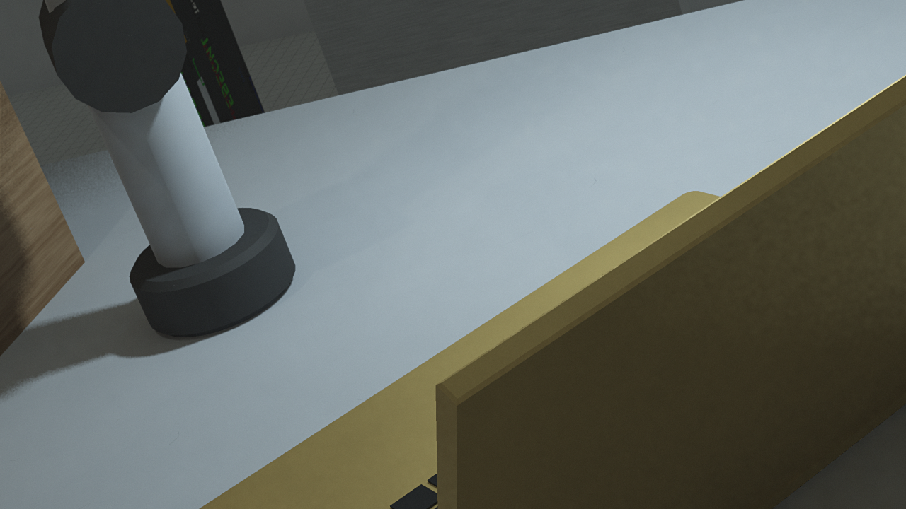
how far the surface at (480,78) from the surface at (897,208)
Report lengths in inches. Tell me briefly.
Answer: About 23.9 in.
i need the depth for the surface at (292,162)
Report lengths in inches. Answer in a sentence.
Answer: That's 41.6 in.
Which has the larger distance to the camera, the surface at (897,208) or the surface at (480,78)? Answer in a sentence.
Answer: The surface at (480,78) is further.
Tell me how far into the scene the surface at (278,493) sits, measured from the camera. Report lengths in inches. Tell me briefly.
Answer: Roughly 27.1 in.
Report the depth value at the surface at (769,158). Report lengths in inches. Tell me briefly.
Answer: Close to 33.4 in.
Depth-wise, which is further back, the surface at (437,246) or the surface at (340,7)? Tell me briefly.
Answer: Looks like the surface at (340,7).
